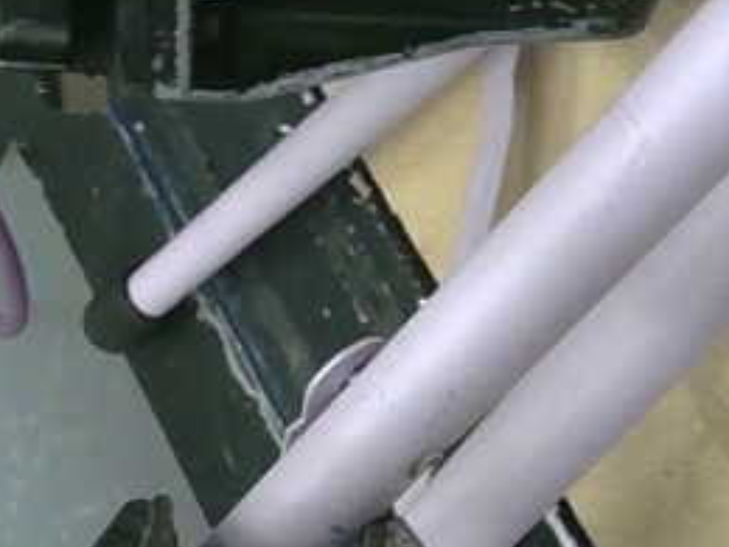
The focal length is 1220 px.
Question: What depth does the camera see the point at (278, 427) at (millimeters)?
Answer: 311

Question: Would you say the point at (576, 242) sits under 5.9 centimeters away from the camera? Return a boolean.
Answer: False

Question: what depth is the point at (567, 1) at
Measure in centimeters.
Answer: 19.8

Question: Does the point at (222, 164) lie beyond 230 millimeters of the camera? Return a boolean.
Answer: True

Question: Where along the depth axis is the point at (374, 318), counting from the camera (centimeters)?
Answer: 28.5

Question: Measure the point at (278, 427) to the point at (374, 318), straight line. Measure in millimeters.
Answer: 46

